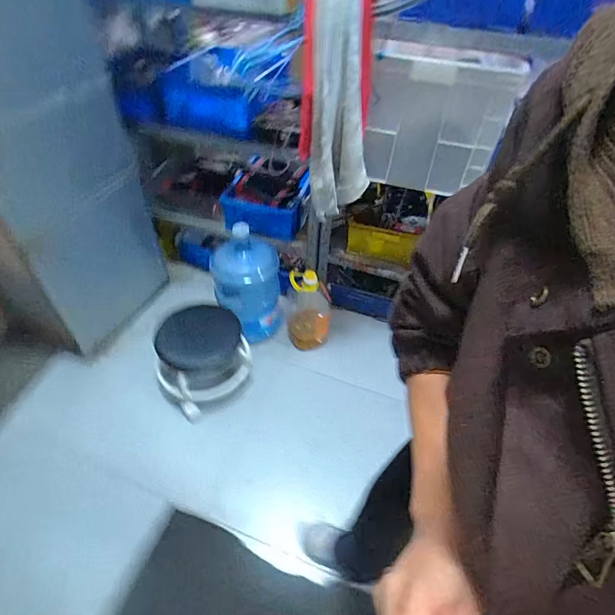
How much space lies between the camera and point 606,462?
167 mm

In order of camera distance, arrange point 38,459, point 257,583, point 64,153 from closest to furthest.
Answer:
point 257,583, point 38,459, point 64,153

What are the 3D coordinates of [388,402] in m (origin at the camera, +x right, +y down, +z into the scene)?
(0.282, 0.334, 1.379)

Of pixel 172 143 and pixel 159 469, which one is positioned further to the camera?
pixel 172 143

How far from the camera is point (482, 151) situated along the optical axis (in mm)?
1007

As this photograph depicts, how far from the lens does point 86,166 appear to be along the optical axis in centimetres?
136.1

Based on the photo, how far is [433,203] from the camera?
4.752ft

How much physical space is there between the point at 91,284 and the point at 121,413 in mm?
560

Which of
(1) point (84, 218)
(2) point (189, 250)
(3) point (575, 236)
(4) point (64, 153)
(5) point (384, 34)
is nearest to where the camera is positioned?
(3) point (575, 236)

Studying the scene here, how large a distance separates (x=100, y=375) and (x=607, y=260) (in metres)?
1.554

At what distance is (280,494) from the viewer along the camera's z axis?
1.187 m

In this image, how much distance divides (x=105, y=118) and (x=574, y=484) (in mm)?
1475

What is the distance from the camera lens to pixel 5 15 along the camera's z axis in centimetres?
108.7

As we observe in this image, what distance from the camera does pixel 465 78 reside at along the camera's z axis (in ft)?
3.039

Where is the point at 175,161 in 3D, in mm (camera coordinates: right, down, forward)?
(-497, -551, 1483)

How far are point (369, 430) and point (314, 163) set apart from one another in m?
0.865

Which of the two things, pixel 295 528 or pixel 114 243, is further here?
pixel 114 243

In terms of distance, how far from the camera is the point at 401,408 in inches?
53.54

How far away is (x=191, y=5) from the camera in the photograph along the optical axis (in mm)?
1232

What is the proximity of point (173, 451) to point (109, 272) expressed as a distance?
2.570 feet

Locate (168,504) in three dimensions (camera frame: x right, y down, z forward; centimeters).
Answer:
(-40.2, 56.9, 114.0)

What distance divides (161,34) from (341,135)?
0.966 m

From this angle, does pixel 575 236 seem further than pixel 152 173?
No
